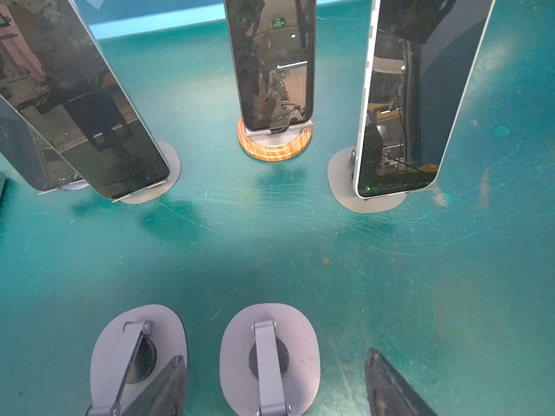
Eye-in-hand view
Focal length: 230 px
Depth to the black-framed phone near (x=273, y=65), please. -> I'd estimate 20 cm.
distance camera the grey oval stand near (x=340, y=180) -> About 25 cm.
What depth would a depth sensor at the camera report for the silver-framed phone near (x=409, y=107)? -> 16 cm, roughly.
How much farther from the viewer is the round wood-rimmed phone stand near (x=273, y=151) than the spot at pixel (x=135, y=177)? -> Close to 5 cm.
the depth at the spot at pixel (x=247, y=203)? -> It's roughly 25 cm from the lens.
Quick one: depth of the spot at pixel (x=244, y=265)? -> The depth is 22 cm.
